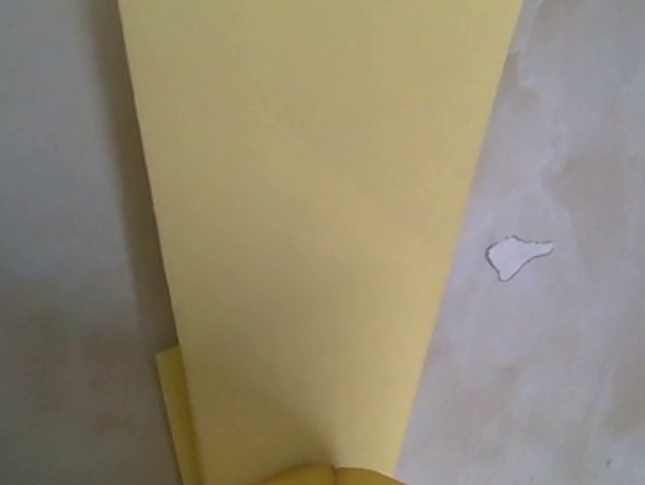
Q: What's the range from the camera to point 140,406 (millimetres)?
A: Around 76 millimetres.
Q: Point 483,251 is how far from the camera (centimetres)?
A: I'd say 10.6 centimetres.
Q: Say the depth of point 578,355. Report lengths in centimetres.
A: Looks like 12.7 centimetres.
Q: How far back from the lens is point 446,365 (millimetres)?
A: Depth: 105 millimetres.
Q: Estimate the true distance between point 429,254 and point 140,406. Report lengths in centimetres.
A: Looks like 4.2 centimetres.
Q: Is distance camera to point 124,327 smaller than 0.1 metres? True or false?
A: True
